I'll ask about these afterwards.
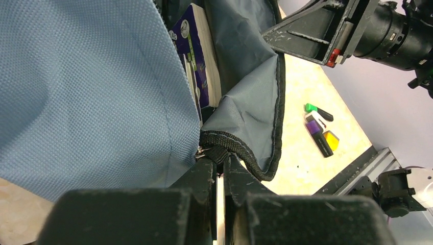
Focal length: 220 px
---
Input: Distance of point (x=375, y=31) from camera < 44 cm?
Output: yep
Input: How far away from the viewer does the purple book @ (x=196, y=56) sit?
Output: 20.3 cm
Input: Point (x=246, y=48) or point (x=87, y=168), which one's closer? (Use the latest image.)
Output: point (x=87, y=168)
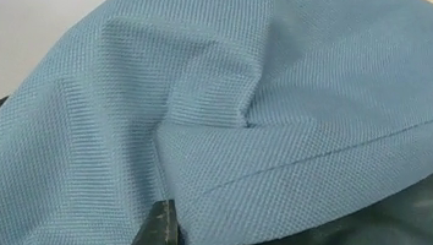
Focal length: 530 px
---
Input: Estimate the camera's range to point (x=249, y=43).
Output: 15.8 cm
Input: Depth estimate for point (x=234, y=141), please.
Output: 14.3 cm
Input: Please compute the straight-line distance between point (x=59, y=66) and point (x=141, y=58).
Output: 2.4 cm
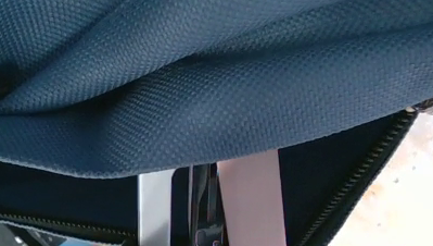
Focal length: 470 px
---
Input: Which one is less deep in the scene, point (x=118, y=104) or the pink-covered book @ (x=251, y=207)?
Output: point (x=118, y=104)
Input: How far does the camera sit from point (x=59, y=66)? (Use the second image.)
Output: 15.5 cm
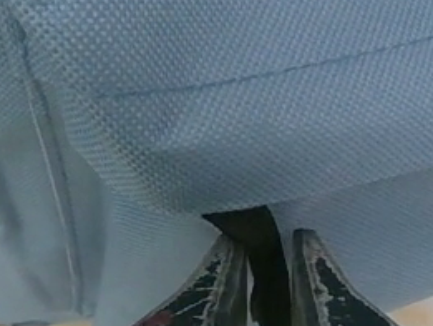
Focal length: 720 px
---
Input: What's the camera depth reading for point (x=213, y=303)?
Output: 10.3 cm
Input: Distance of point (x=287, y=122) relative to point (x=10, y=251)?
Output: 11.5 cm
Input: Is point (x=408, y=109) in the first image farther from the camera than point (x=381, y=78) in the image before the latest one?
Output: yep
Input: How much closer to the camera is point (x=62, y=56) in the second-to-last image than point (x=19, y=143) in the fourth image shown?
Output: 6.2 cm
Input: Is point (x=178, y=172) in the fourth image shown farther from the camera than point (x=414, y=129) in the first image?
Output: nope
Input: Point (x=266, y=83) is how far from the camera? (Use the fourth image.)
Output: 11.7 cm
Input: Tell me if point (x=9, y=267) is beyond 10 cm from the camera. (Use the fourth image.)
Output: yep
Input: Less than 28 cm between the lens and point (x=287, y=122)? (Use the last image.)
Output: yep
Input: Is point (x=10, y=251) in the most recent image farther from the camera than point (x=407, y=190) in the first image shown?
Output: nope
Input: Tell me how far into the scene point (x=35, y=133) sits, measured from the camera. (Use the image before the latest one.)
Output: 9.1 cm
